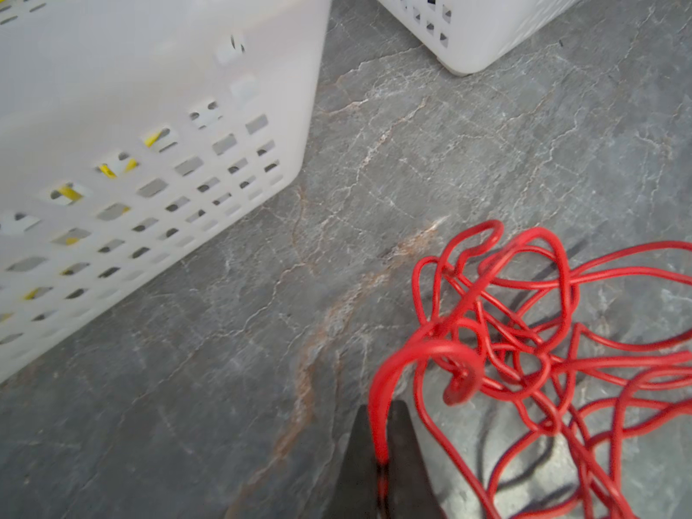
Question: Find the distance between the spot at pixel [680, 36] and the camera. Report lengths in m.
Answer: 0.169 meters

Question: Estimate depth: the spot at pixel [392, 295]. Report lengths in m.
Answer: 0.132 meters

Question: Can you tell how far the spot at pixel [292, 150] is from the camera (m)?
Answer: 0.117 meters

Question: Need to know the nearer one: the spot at pixel [343, 33] or the spot at pixel [120, 267].
Answer: the spot at pixel [120, 267]

Question: Please tell me the depth of the spot at pixel [246, 421] as seen from the camera. Report lengths in m.
Answer: 0.122 meters

Question: how about the spot at pixel [498, 183], is it farther than 0.11 meters from the camera
Answer: yes

